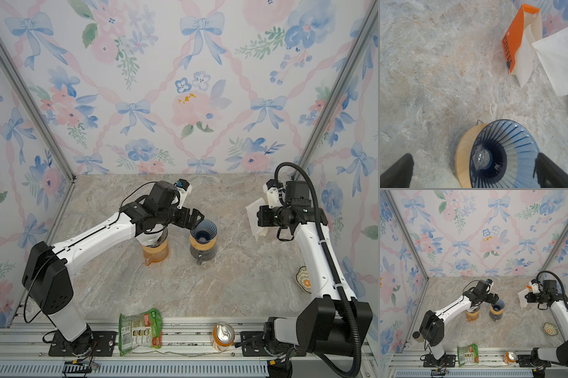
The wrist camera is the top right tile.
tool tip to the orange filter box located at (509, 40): 367 millimeters
